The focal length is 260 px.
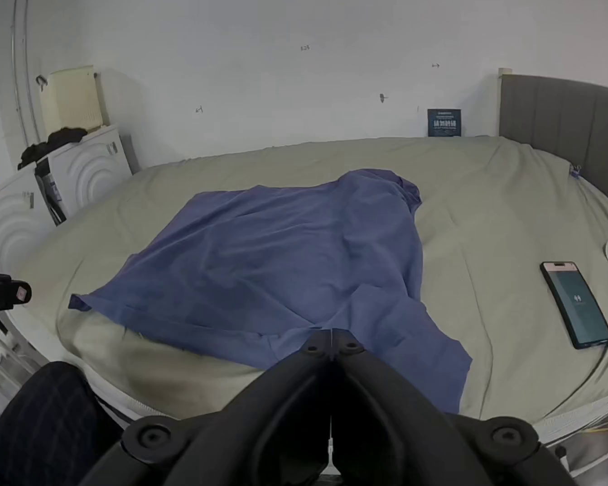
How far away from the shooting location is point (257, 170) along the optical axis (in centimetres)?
88.7

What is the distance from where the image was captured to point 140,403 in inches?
9.39

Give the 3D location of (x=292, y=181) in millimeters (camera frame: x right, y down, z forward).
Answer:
(-35, -176, 722)

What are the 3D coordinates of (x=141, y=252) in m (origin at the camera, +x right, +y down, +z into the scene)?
(-0.358, 0.026, 0.497)

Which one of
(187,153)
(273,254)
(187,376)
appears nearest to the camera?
(187,376)

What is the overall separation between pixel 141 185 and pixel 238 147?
0.562 meters

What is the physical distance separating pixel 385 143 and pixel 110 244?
40.66 inches

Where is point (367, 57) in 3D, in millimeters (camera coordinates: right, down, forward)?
(272, -846, 946)

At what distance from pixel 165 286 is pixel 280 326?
22.8 centimetres

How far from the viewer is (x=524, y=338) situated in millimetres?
219

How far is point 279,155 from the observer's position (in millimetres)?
1013

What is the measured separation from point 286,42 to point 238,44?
25.0 centimetres

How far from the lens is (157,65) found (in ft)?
3.657

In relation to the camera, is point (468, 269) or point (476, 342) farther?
point (468, 269)

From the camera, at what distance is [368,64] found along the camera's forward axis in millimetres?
965

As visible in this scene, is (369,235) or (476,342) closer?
(476,342)

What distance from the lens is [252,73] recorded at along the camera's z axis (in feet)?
3.562

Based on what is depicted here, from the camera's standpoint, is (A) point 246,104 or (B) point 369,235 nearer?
(B) point 369,235

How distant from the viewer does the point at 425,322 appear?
0.247 meters

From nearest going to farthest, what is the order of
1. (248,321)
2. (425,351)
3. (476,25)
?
(425,351) < (248,321) < (476,25)

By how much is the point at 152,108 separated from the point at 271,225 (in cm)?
139.8

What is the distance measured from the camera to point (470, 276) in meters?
0.322

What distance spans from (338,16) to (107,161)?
1.486 meters
